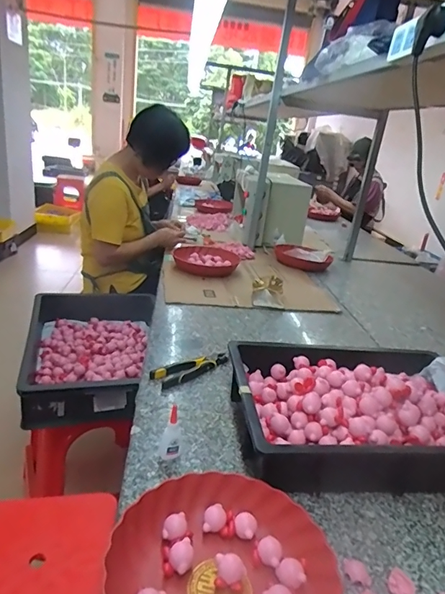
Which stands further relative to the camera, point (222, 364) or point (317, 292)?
point (317, 292)

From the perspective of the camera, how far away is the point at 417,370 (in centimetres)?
86.4

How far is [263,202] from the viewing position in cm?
177.9

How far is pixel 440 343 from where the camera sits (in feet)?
3.83

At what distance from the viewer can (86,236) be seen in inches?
61.64

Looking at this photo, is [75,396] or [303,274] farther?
[303,274]

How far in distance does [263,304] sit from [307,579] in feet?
2.70

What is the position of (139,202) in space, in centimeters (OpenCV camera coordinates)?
(-30.6, -34.5, 155.4)

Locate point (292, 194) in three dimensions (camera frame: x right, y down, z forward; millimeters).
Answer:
(300, -439, 1810)

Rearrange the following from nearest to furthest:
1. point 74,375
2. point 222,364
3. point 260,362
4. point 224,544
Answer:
point 224,544 < point 260,362 < point 222,364 < point 74,375

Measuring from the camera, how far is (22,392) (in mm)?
938

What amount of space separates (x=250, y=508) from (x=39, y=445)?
75.7 cm

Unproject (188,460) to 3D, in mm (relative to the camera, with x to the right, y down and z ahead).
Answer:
(-52, 248, 641)

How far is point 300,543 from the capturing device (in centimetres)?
50.3

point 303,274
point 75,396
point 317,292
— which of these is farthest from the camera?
point 303,274

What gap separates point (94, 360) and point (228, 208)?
1.52 metres

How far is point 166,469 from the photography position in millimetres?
622

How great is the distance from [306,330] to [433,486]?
562 millimetres

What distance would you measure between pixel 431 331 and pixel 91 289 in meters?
1.21

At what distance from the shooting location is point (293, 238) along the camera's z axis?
6.195 feet

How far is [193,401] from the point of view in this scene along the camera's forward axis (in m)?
0.78

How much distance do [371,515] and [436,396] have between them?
277 mm

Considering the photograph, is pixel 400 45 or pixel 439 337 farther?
pixel 439 337
